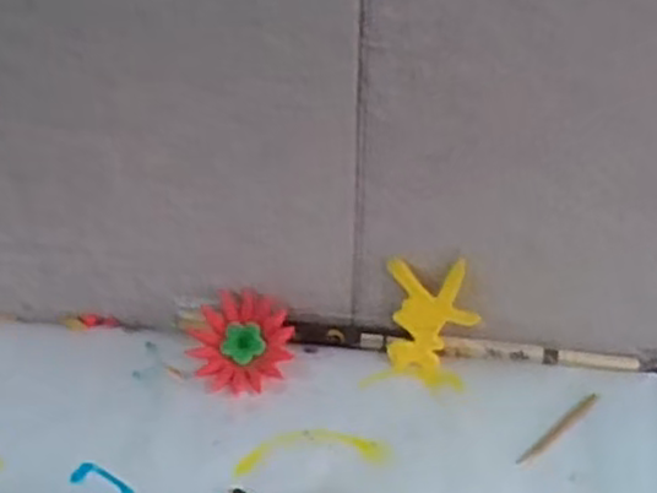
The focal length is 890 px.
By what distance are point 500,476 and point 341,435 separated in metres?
0.07

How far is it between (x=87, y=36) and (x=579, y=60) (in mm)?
186

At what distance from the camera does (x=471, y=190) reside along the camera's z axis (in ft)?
1.22

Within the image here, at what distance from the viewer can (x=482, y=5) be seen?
32.1cm

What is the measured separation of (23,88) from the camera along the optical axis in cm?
35.8

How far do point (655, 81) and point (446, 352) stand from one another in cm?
15.7

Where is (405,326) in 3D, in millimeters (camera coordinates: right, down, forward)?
(35, 36, 403)

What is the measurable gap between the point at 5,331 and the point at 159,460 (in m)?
0.12

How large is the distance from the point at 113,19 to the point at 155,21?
1.6cm

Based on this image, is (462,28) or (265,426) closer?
(462,28)

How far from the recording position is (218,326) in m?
0.42

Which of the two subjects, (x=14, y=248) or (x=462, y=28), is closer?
(x=462, y=28)

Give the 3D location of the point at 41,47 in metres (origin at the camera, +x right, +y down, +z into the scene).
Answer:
(-0.111, -0.077, 0.344)

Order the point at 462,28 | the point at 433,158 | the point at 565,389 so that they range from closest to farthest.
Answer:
the point at 462,28 → the point at 433,158 → the point at 565,389

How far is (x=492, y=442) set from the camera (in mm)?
382

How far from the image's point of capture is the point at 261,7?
0.33 m

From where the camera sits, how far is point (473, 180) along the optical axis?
1.211 ft

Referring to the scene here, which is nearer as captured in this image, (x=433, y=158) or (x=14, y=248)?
(x=433, y=158)

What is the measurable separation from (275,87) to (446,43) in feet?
0.22

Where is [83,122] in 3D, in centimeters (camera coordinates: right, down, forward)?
(-10.0, -5.1, 36.6)

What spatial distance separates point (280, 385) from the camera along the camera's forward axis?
40.5cm

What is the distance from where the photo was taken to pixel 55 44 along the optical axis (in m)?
0.34

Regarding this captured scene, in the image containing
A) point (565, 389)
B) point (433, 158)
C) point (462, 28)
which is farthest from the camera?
point (565, 389)
